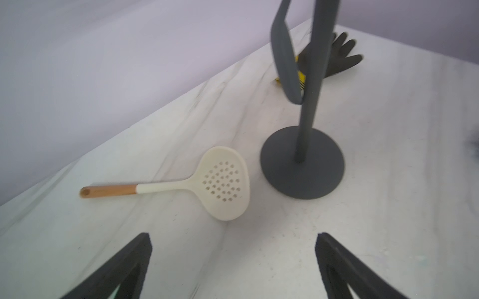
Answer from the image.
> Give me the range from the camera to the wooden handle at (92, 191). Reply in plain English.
I'd say 12.9 inches.
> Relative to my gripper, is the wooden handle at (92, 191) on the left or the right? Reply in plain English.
Pretty sure it's left.
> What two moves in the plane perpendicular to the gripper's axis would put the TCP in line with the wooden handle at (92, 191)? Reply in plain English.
It's 11.0 inches to the left and 5.2 inches down.
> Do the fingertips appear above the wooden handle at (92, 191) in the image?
No.
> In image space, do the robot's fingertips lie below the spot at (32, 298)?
No.
